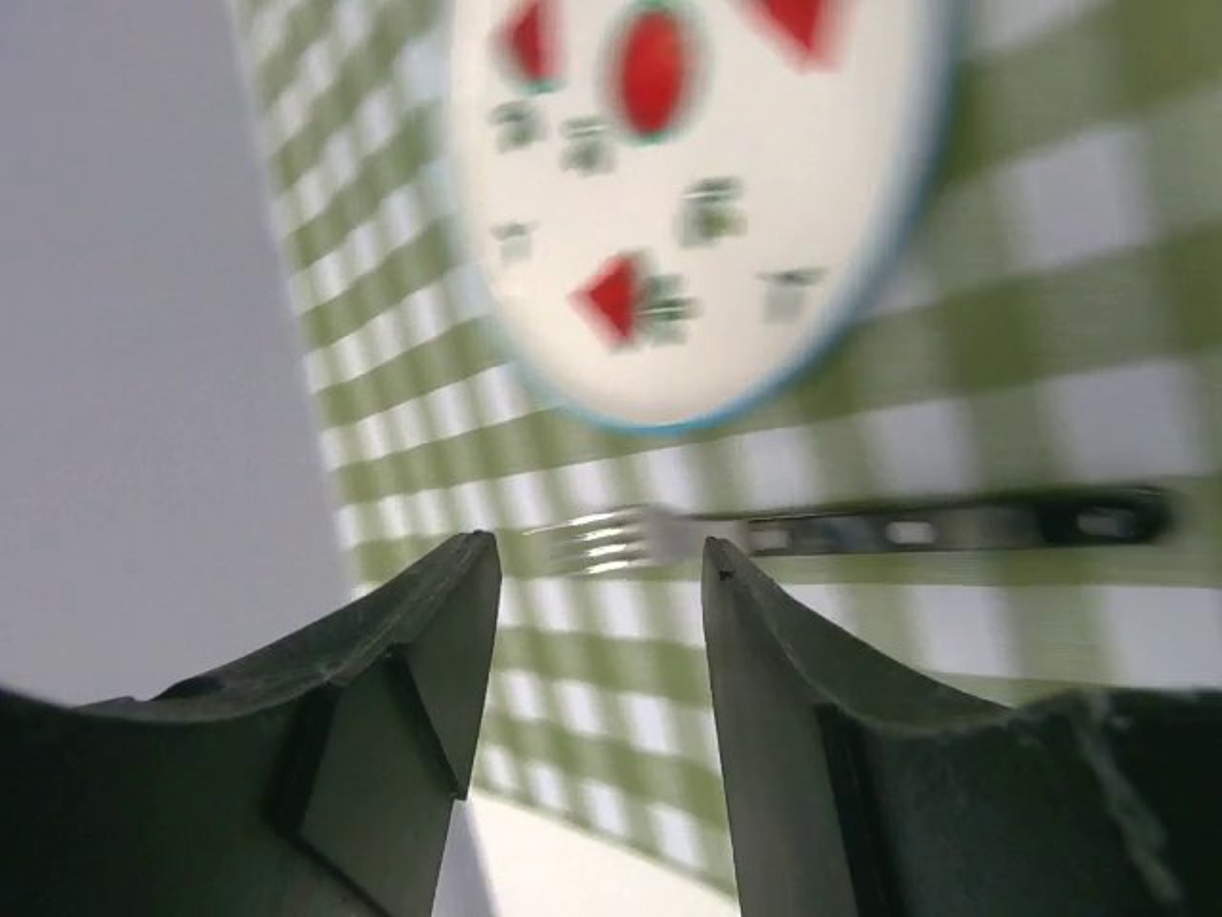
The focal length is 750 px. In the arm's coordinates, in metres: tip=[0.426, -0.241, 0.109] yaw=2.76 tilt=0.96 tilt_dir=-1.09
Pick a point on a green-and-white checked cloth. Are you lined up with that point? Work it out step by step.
Green-and-white checked cloth: pixel (1041, 339)
Spot straight below the gripper: (859, 448)
Offset right in the image ≈ 0.042 m
Offset up in the image ≈ 0.036 m
Image right, in the arm's axes = (cos(yaw), sin(yaw)) = (cos(2.76), sin(2.76)) = (-0.928, 0.372)
Image up, in the arm's axes = (-sin(yaw), cos(yaw)) = (-0.372, -0.928)
Move = offset right * image right + offset up * image up = 0.042 * (-0.928, 0.372) + 0.036 * (-0.372, -0.928) = (-0.052, -0.018) m
New position = tip + move = (0.426, -0.241) + (-0.052, -0.018) = (0.374, -0.259) m
Length of the move = sqrt((-0.052)^2 + (-0.018)^2) = 0.055 m
Lined up (within 0.02 m)? 0.055 >= 0.02, so no
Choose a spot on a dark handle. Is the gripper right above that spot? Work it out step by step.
Dark handle: pixel (1100, 516)
Spot straight below the gripper: (859, 448)
Offset right in the image ≈ 0.064 m
Offset up in the image ≈ 0.000 m
Image right, in the arm's axes = (cos(yaw), sin(yaw)) = (cos(2.76), sin(2.76)) = (-0.928, 0.372)
Image up, in the arm's axes = (-sin(yaw), cos(yaw)) = (-0.372, -0.928)
Move = offset right * image right + offset up * image up = 0.064 * (-0.928, 0.372) + 0.000 * (-0.372, -0.928) = (-0.059, 0.024) m
New position = tip + move = (0.426, -0.241) + (-0.059, 0.024) = (0.367, -0.217) m
Length of the move = sqrt((-0.059)^2 + 0.024^2) = 0.064 m
Lined up (within 0.02 m)? 0.064 >= 0.02, so no
